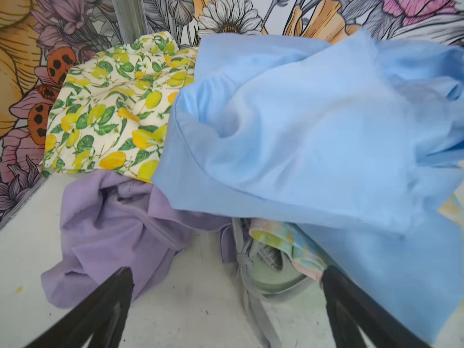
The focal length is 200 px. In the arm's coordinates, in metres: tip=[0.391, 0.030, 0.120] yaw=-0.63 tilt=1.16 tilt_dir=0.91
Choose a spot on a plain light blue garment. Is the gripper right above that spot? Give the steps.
Plain light blue garment: pixel (304, 135)
Going straight down, the gripper lands at: (217, 308)
Gap right in the image ≈ 0.046 m
Gap up in the image ≈ 0.071 m
Image right, in the arm's axes = (cos(yaw), sin(yaw)) = (cos(-0.63), sin(-0.63)) = (0.808, -0.589)
Image up, in the arm's axes = (-sin(yaw), cos(yaw)) = (0.589, 0.808)
Move = gap right × image right + gap up × image up = 0.046 × (0.808, -0.589) + 0.071 × (0.589, 0.808) = (0.079, 0.030) m
New position = tip + move = (0.391, 0.030) + (0.079, 0.030) = (0.470, 0.060) m
Length of the move = √(0.079² + 0.030²) = 0.085 m
Lined up (within 0.02 m)? 0.085 ≥ 0.02, so no
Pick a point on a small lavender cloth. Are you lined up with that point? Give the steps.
Small lavender cloth: pixel (114, 222)
Going straight down, the gripper lands at: (217, 308)
Gap right in the image ≈ -0.094 m
Gap up in the image ≈ 0.055 m
Image right, in the arm's axes = (cos(yaw), sin(yaw)) = (cos(-0.63), sin(-0.63)) = (0.808, -0.589)
Image up, in the arm's axes = (-sin(yaw), cos(yaw)) = (0.589, 0.808)
Move = gap right × image right + gap up × image up = -0.094 × (0.808, -0.589) + 0.055 × (0.589, 0.808) = (-0.044, 0.100) m
New position = tip + move = (0.391, 0.030) + (-0.044, 0.100) = (0.347, 0.130) m
Length of the move = √((-0.044)² + 0.100²) = 0.109 m
Lined up (within 0.02 m)? 0.109 ≥ 0.02, so no
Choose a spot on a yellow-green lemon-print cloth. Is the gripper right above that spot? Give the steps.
Yellow-green lemon-print cloth: pixel (108, 115)
Going straight down, the gripper lands at: (217, 308)
Gap right in the image ≈ -0.118 m
Gap up in the image ≈ 0.145 m
Image right, in the arm's axes = (cos(yaw), sin(yaw)) = (cos(-0.63), sin(-0.63)) = (0.808, -0.589)
Image up, in the arm's axes = (-sin(yaw), cos(yaw)) = (0.589, 0.808)
Move = gap right × image right + gap up × image up = -0.118 × (0.808, -0.589) + 0.145 × (0.589, 0.808) = (-0.010, 0.187) m
New position = tip + move = (0.391, 0.030) + (-0.010, 0.187) = (0.381, 0.217) m
Length of the move = √((-0.010)² + 0.187²) = 0.187 m
Lined up (within 0.02 m)? 0.187 ≥ 0.02, so no
